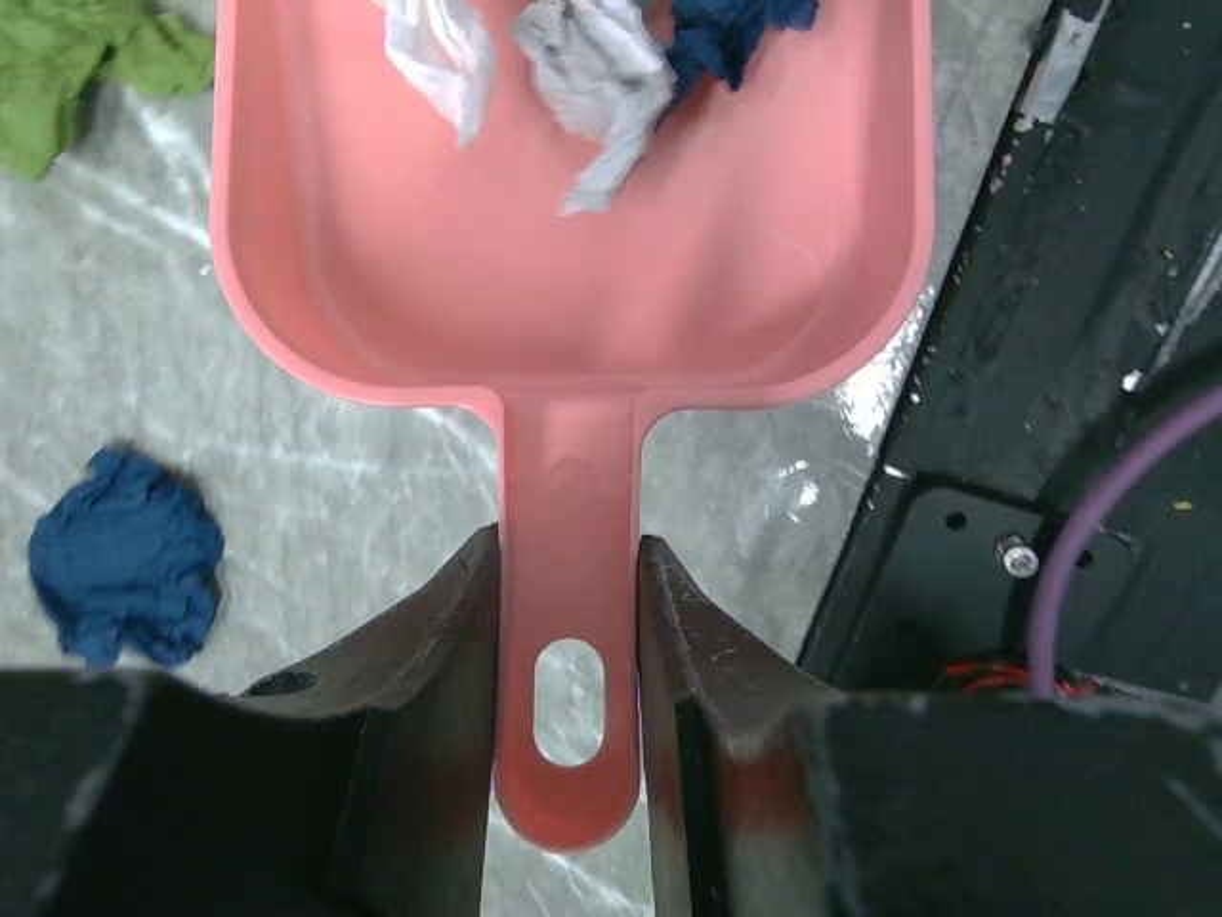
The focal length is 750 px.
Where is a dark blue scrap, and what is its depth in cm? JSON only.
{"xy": [125, 554], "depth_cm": 30.5}
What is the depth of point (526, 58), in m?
0.159
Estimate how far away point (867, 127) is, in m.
0.157
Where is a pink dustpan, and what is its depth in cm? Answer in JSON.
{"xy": [405, 268], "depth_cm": 16.6}
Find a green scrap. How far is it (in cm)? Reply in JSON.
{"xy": [62, 46], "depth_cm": 23.7}
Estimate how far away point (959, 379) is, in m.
0.231
